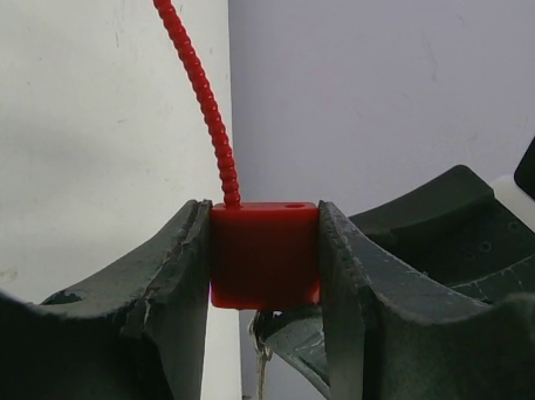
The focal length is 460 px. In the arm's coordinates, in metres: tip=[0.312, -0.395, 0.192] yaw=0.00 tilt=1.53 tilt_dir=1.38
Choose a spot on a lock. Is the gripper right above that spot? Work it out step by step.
Lock: pixel (263, 252)
Where the gripper would land: (266, 212)
Offset right in the image ≈ -0.004 m
Offset up in the image ≈ -0.015 m
Image right, in the arm's axes = (cos(yaw), sin(yaw)) = (cos(0.00), sin(0.00)) = (1.000, 0.000)
Image up, in the arm's axes = (-sin(yaw), cos(yaw)) = (0.000, 1.000)
Move = offset right * image right + offset up * image up = -0.004 * (1.000, 0.000) + (-0.015) * (0.000, 1.000) = (-0.004, -0.015) m
New position = tip + move = (0.312, -0.395) + (-0.004, -0.015) = (0.308, -0.410) m
Length of the move = sqrt((-0.004)^2 + (-0.015)^2) = 0.016 m
Lined up (within 0.02 m)? 0.016 < 0.02, so yes
